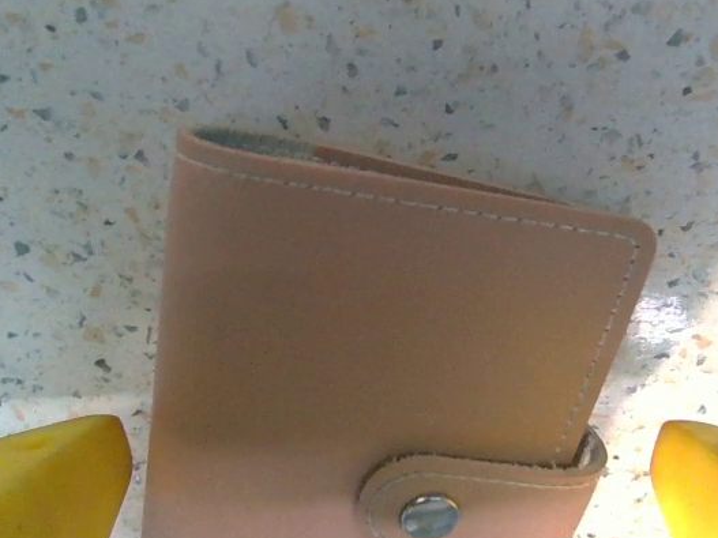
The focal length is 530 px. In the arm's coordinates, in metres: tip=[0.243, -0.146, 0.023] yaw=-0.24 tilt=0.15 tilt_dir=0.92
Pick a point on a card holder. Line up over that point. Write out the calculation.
Card holder: at (382, 349)
Spot straight below the gripper: (388, 447)
Error right in the picture ≈ -0.001 m
Error up in the picture ≈ 0.022 m
Picture right, in the arm's axes = (cos(yaw), sin(yaw)) = (cos(-0.24), sin(-0.24)) = (0.971, -0.238)
Picture up, in the arm's axes = (-sin(yaw), cos(yaw)) = (0.238, 0.971)
Move = error right × picture right + error up × picture up = -0.001 × (0.971, -0.238) + 0.022 × (0.238, 0.971) = (0.004, 0.022) m
New position = tip + move = (0.243, -0.146) + (0.004, 0.022) = (0.247, -0.124) m
Length of the move = √(0.004² + 0.022²) = 0.022 m
Lined up before the move (within 0.02 m)? 0.022 ≥ 0.02, so no
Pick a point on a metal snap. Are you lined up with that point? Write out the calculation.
Metal snap: at (429, 515)
Spot straight below the gripper: (388, 447)
Error right in the picture ≈ 0.007 m
Error up in the picture ≈ -0.010 m
Picture right, in the arm's axes = (cos(yaw), sin(yaw)) = (cos(-0.24), sin(-0.24)) = (0.971, -0.238)
Picture up, in the arm's axes = (-sin(yaw), cos(yaw)) = (0.238, 0.971)
Move = error right × picture right + error up × picture up = 0.007 × (0.971, -0.238) + (-0.010) × (0.238, 0.971) = (0.004, -0.011) m
New position = tip + move = (0.243, -0.146) + (0.004, -0.011) = (0.247, -0.157) m
Length of the move = √(0.004² + (-0.011)²) = 0.012 m
Lined up (within 0.02 m)? 0.012 < 0.02, so yes
